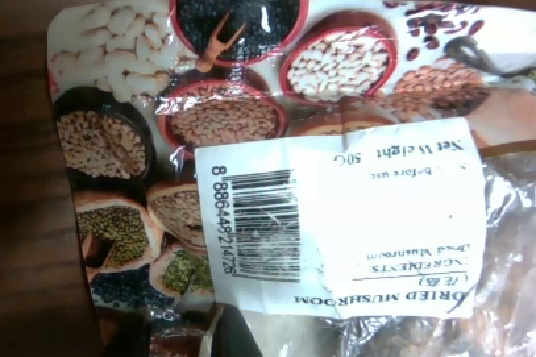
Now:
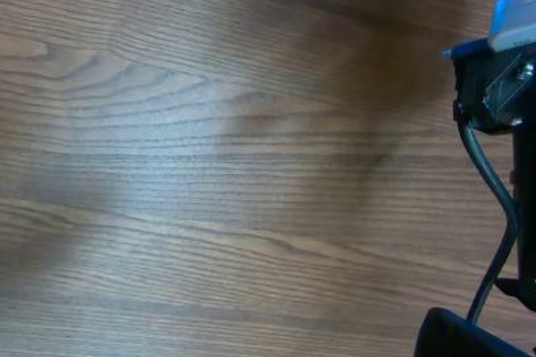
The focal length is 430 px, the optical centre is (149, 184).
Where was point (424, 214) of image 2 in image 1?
out of view
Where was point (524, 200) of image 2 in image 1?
moved
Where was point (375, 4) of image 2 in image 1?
out of view
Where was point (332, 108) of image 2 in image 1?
out of view
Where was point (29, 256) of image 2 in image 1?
out of view
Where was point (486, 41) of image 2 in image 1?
moved
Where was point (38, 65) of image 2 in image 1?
out of view
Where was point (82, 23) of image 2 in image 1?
out of view
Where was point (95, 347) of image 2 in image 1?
out of view
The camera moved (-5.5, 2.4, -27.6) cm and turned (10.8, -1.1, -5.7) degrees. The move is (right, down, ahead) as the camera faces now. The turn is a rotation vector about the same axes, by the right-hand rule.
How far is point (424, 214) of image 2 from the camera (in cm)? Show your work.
Match in image 1: out of view, so can't triangulate
Depth ≈ 40.9 cm
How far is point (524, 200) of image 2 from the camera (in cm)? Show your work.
Match in image 1: it moved, so can't triangulate
Depth ≈ 23.8 cm
